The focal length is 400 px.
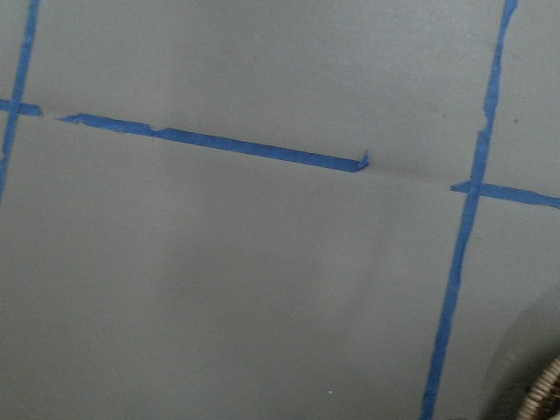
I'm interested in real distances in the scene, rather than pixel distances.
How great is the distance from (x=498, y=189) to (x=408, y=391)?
6.86 inches

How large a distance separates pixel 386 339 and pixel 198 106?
0.24 m

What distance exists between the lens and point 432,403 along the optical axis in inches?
12.53

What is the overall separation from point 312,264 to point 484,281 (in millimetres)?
134

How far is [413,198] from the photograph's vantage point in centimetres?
32.2

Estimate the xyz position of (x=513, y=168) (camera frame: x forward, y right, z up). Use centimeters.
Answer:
(31.5, 18.1, 3.1)

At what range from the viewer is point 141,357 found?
0.34 metres

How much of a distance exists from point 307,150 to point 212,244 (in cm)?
11.1

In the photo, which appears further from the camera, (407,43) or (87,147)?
(87,147)

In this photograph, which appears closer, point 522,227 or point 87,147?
point 522,227

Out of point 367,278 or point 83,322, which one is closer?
point 367,278

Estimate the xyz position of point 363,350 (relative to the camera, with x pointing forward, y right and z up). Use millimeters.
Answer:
(324, 66, -114)

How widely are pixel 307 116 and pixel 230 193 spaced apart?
0.293ft

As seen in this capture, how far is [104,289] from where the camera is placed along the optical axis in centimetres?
34.5

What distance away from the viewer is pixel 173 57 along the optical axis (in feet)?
1.12

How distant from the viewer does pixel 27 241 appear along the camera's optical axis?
1.153ft

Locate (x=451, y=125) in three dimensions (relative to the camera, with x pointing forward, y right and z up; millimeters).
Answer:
(320, 134, 66)

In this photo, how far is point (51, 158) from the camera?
350 mm

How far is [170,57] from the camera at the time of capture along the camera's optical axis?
1.122 ft

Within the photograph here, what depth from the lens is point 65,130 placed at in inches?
13.75

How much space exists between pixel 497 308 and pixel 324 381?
0.485ft
